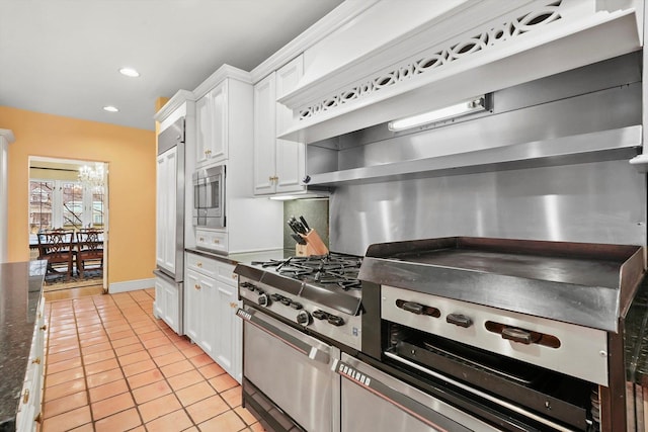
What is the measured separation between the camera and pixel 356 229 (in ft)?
7.14

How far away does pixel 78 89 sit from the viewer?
3623 millimetres

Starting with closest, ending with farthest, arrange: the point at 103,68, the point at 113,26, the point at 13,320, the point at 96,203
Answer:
1. the point at 13,320
2. the point at 113,26
3. the point at 103,68
4. the point at 96,203

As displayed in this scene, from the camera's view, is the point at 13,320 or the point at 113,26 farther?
the point at 113,26

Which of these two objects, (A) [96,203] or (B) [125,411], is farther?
(A) [96,203]

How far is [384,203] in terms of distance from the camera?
1.99m

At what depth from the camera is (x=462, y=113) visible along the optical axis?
60.1 inches

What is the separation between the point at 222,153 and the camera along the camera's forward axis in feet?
8.68

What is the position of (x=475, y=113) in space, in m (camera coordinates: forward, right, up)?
(1.54, 0.75, 0.51)

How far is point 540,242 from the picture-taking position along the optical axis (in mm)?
1299

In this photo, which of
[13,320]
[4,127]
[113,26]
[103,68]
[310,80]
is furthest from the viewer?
[4,127]

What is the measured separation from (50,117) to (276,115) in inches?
168

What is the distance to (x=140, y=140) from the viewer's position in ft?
17.4

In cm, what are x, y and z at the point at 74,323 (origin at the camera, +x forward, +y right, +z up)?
(363, -293, -126)

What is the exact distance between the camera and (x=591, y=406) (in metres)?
0.71

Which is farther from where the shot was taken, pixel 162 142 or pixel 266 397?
pixel 162 142

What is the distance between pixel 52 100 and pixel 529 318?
5.41 meters

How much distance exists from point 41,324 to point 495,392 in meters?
2.30

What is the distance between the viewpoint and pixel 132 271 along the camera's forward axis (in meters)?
5.16

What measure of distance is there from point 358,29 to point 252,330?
1.80 metres

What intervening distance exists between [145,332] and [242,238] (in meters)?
1.79

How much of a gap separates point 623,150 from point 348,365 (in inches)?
48.1

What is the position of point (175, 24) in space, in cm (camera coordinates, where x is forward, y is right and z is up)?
(238, -114, 147)
